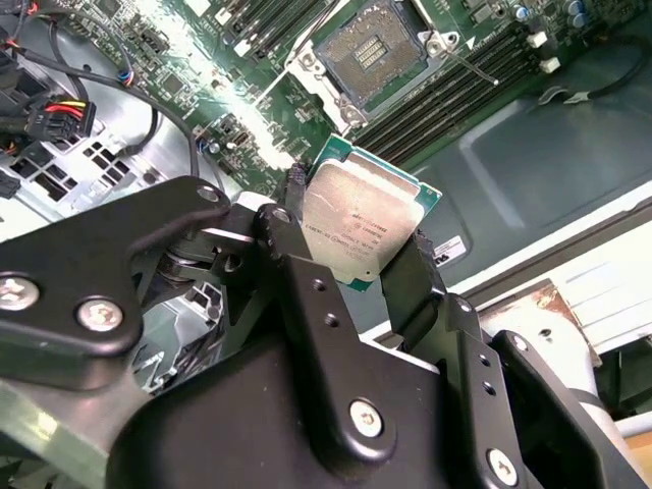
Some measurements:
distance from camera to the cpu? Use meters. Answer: 0.149 meters.
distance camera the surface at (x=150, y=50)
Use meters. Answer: 0.274 meters.
